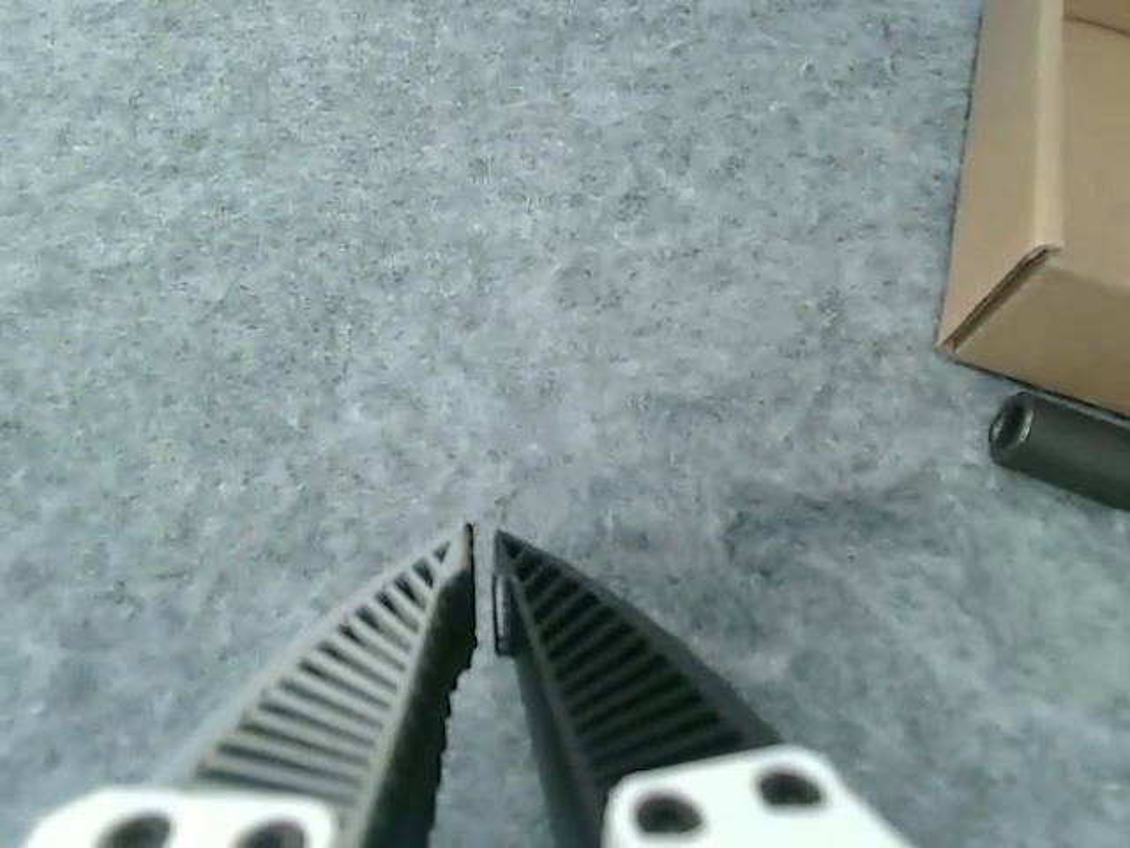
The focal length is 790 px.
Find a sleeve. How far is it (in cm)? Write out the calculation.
Location: (1063, 447)
Opposite edges: (1052, 485), (1079, 410)
Size in pixels = sqrt((1079 - 1052)**2 + (485 - 410)**2) = 80 px
True size ~ 1.8 cm
Depth = focal length * true size / size in pixels = 790 * 1.8 / 80 = 17.8 cm
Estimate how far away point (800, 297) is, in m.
0.22
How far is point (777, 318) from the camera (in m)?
0.21
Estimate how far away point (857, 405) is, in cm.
20.1
